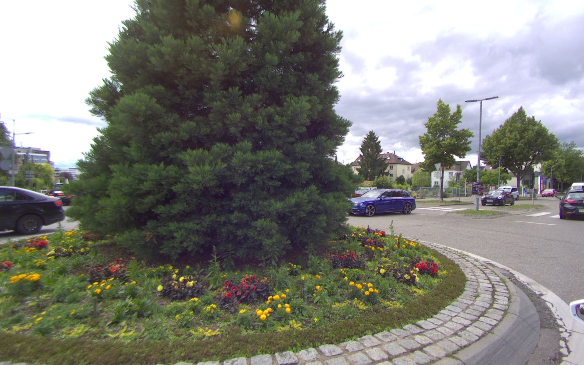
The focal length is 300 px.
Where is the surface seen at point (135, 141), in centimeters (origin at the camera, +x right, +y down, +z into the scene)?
(-244, -63, 461)

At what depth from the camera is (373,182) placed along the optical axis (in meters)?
31.4

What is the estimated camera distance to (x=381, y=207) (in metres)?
16.4

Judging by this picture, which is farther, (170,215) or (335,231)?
(335,231)

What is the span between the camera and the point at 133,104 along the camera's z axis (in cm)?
430

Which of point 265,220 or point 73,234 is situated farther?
point 73,234

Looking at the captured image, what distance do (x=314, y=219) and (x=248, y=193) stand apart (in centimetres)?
113

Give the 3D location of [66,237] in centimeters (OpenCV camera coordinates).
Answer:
(-443, 98, 582)

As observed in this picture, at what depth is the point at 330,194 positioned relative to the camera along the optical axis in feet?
18.4

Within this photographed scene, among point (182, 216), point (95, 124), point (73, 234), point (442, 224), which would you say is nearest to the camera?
point (182, 216)

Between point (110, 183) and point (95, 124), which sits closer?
point (110, 183)

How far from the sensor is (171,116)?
4799 millimetres

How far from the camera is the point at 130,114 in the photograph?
442 centimetres

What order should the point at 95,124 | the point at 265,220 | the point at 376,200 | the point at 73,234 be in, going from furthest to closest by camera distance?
1. the point at 376,200
2. the point at 73,234
3. the point at 95,124
4. the point at 265,220

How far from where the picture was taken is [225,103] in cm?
483

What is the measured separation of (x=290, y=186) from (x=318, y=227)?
2.66 feet

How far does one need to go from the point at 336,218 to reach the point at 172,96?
371 cm

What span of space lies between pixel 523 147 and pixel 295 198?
5016 cm

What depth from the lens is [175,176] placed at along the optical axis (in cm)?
427

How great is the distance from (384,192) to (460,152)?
1818 centimetres

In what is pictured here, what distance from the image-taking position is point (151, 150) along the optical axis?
475 cm

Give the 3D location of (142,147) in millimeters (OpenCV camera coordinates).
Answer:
(-2360, -563, 4661)

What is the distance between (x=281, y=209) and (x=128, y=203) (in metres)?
2.38
